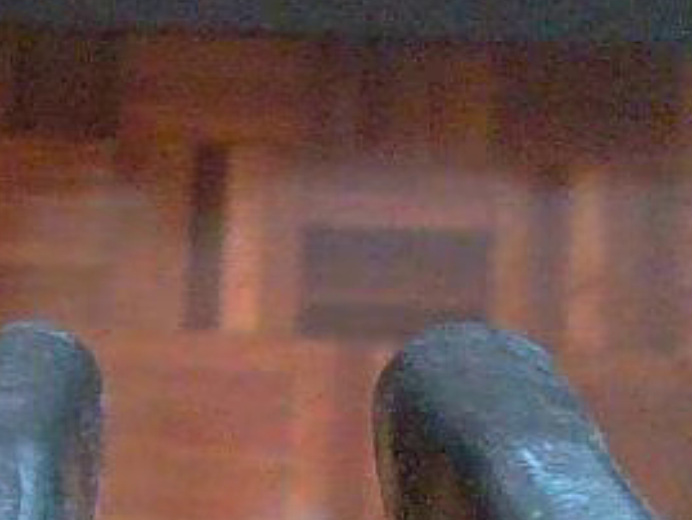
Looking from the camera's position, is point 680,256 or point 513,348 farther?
point 680,256

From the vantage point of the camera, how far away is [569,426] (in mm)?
80

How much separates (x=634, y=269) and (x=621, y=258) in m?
0.01

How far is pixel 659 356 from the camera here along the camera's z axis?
2.371 ft

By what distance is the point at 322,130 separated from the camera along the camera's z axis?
71.4 centimetres

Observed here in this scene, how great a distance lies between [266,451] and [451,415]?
59.9cm

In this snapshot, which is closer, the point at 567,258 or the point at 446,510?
the point at 446,510

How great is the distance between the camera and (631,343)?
0.72 m

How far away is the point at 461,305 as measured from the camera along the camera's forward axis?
2.323ft

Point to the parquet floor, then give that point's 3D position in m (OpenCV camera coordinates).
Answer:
(364, 204), at (0.010, -0.036, 0.709)

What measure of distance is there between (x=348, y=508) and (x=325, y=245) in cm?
17.3

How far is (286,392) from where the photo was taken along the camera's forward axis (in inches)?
26.73

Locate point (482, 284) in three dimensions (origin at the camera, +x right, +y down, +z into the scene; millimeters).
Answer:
(88, 17, 712)

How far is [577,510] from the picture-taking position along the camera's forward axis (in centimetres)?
6.9

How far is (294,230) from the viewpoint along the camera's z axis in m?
0.70

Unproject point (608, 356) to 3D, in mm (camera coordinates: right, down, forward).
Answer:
(170, 65, 716)

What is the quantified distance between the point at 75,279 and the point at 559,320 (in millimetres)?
321
